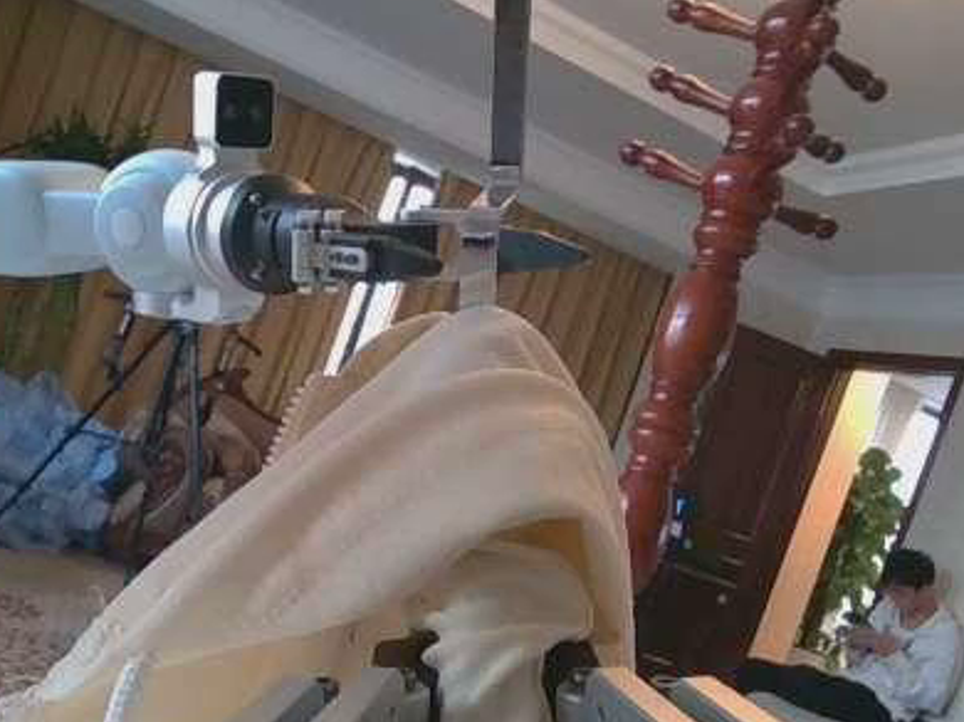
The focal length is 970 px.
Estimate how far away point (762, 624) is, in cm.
526.1
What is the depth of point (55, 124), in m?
4.416
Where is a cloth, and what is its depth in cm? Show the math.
Pixel: (915, 678)
Opposite edges: (888, 709), (930, 616)
Apparent span = sqrt((930 - 888)^2 + (709 - 616)^2) = 102 px
Physical span: about 42.1 cm
Depth = focal length * physical span / apparent span = 970 * 42.1 / 102 = 400.4 cm
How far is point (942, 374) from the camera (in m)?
4.579
